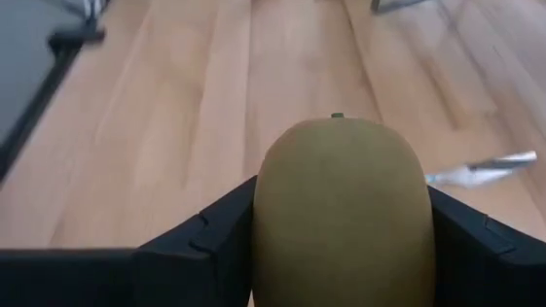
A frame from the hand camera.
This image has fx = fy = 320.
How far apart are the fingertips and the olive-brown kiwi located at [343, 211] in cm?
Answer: 3.6 centimetres.
